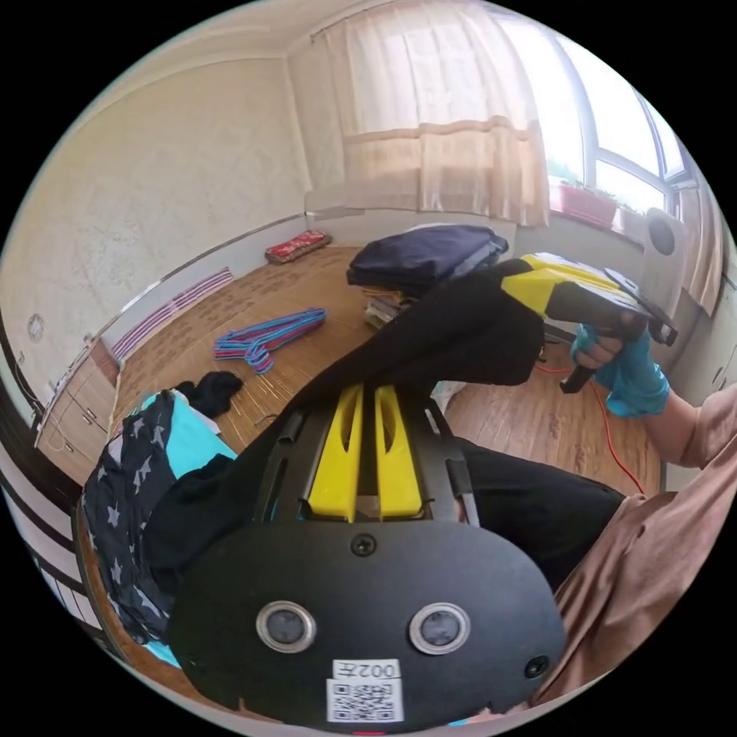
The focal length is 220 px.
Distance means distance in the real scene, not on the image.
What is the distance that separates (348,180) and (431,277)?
2.224m

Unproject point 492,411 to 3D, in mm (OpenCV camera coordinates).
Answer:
(759, 229, 1224)

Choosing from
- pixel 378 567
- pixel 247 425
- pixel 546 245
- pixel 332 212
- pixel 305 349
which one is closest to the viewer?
pixel 378 567

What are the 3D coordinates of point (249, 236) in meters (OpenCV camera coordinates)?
(-1.416, -1.600, 1.970)

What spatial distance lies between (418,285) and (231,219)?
8.231 ft

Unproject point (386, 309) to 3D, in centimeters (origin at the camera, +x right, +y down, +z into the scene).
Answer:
(5.6, -24.1, 77.5)

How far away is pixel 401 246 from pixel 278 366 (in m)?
0.624

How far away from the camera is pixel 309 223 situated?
7.873ft

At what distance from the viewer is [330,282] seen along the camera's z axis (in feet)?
4.437

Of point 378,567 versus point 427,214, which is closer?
point 378,567

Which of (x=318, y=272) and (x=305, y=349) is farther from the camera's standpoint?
(x=318, y=272)

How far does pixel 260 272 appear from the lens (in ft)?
6.543

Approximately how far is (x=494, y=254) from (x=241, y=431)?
1077mm

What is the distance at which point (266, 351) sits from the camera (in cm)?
74.5

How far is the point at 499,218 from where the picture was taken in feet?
3.815

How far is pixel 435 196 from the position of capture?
1341mm

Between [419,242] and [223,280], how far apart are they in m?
2.326

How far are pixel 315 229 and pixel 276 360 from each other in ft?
7.942

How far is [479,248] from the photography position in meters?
0.612

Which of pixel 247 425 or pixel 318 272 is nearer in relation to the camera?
pixel 247 425

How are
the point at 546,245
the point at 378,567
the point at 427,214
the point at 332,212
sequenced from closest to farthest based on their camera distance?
the point at 378,567, the point at 546,245, the point at 427,214, the point at 332,212

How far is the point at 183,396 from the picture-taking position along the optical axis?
59.8 centimetres

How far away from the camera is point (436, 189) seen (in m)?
1.299
